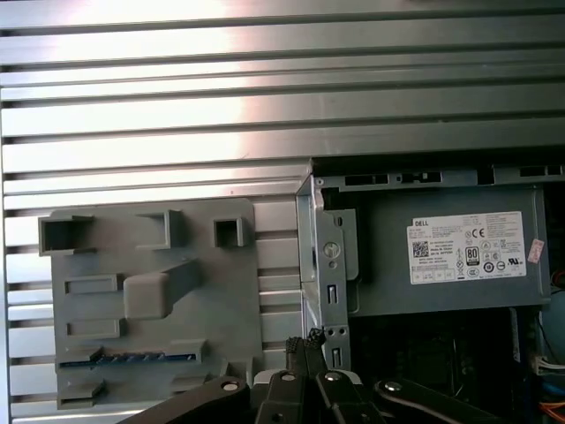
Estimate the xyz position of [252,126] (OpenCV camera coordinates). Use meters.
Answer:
(-0.031, -0.099, 0.386)

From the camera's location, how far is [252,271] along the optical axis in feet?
1.230

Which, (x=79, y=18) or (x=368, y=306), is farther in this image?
(x=79, y=18)

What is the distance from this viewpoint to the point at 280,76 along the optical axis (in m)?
0.387

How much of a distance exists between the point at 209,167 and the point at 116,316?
18.6 centimetres

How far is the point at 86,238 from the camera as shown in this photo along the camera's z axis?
371 millimetres

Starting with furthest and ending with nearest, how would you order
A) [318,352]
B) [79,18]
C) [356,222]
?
1. [79,18]
2. [356,222]
3. [318,352]

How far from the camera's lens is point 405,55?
391mm

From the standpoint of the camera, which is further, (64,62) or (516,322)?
(64,62)

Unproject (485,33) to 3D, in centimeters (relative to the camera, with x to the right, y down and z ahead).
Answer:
(23.3, -20.9, 39.4)

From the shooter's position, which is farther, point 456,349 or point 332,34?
point 332,34

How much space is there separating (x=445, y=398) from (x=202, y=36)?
0.404m

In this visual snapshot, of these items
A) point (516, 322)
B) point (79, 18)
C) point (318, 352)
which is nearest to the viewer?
point (318, 352)

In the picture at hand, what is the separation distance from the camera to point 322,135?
1.265 feet

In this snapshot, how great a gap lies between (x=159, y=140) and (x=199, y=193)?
0.073 metres

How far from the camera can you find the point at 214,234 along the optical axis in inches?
13.16

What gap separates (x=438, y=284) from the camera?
0.225 meters

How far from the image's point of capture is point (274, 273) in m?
0.382

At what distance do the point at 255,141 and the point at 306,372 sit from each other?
0.946 ft

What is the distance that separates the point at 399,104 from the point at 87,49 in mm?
352

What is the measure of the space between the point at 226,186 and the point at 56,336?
240 mm

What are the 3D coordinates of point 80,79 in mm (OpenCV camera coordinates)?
(-222, -152, 383)

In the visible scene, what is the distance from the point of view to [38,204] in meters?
0.378
